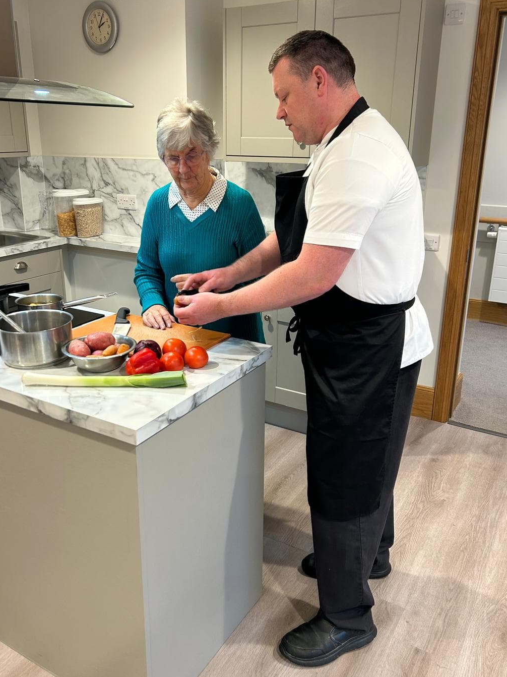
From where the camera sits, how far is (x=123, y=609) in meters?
1.55

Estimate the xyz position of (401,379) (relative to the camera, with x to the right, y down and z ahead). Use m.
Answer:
(0.42, 0.12, 1.77)

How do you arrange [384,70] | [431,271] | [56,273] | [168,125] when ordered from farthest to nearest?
[56,273] > [431,271] > [384,70] > [168,125]

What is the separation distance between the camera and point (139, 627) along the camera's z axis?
1.53m

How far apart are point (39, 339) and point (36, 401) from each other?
195 mm

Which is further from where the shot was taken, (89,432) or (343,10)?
(343,10)

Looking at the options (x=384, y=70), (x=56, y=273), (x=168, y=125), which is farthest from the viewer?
(x=56, y=273)

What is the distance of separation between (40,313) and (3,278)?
6.66 feet

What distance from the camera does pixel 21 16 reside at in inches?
149

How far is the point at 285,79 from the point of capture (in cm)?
155

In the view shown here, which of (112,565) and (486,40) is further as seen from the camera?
(486,40)

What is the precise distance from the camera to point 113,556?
1.51 metres

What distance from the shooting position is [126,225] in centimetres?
391

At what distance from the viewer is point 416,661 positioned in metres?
1.89

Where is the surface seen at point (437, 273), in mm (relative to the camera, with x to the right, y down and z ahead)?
(964, -340, 3238)

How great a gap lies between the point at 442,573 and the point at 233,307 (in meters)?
1.37

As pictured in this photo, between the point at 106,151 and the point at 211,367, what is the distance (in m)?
2.59

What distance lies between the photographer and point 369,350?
161cm

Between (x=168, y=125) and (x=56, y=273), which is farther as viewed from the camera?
(x=56, y=273)

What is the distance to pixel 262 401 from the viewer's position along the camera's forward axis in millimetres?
1866

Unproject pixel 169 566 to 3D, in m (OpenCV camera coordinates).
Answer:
(-0.21, 0.58, 1.57)

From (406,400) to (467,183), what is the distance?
167 centimetres

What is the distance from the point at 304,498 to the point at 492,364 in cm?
227
